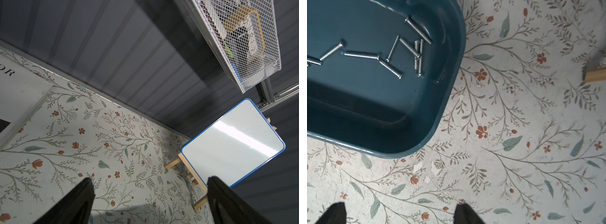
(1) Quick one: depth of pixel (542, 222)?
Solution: 0.364 m.
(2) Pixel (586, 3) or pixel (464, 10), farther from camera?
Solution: Pixel (586, 3).
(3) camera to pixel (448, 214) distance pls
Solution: 0.298 m.
